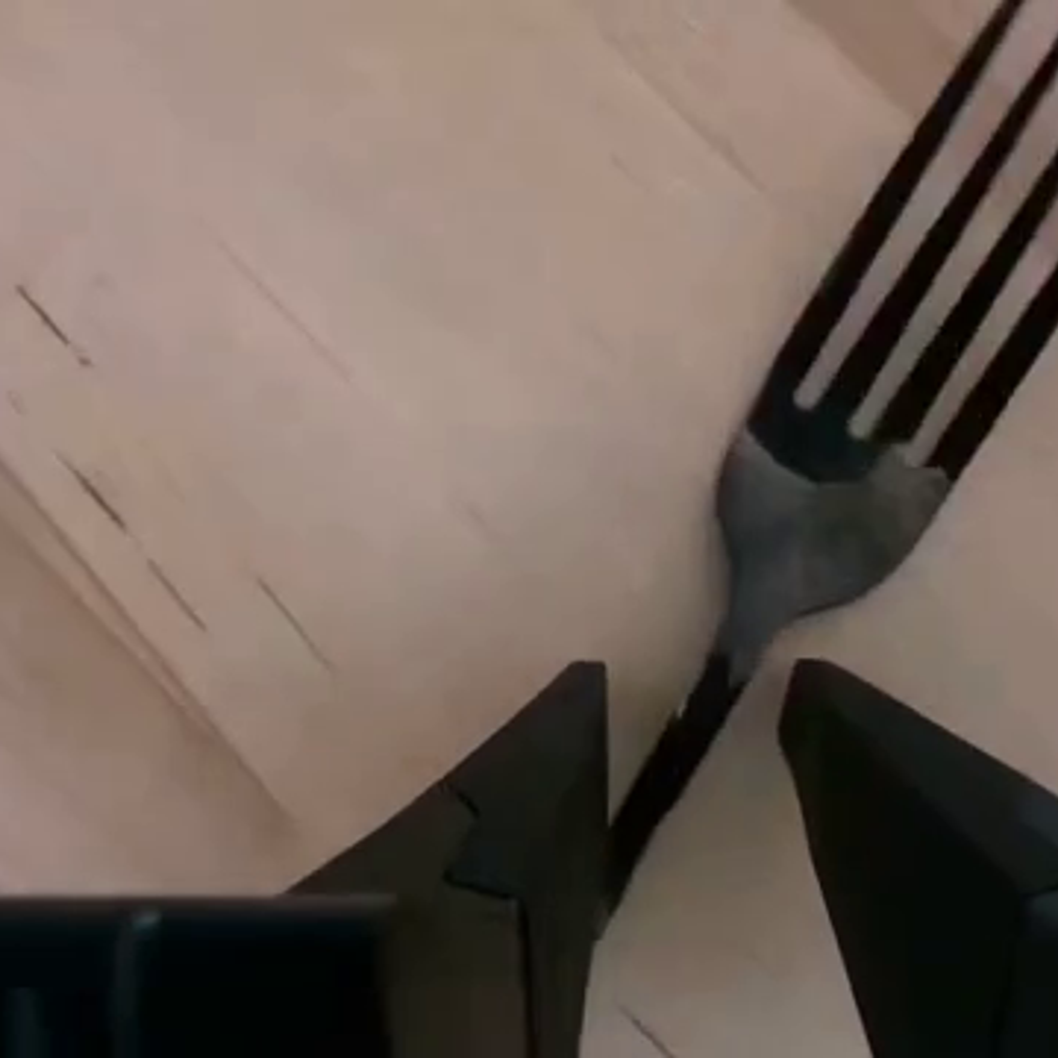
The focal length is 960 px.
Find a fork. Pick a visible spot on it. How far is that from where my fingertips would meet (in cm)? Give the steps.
Where the fingertips would meet: at (720, 696), depth ≈ 10.9 cm
Fork: at (830, 495), depth ≈ 10.0 cm
Forward = object depth - fingertip depth = 10.0 - 10.9 = -0.9 cm
Right of the fingertips ≈ 1.1 cm
Down from the fingertips ≈ -2.3 cm
Straight-line distance = sqrt(forward^2 + right^2 + down^2) = sqrt((-0.9)^2 + 1.1^2 + (-2.3)^2) = 2.7 cm
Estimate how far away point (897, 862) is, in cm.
7.9
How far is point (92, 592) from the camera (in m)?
0.104
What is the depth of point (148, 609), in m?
0.104
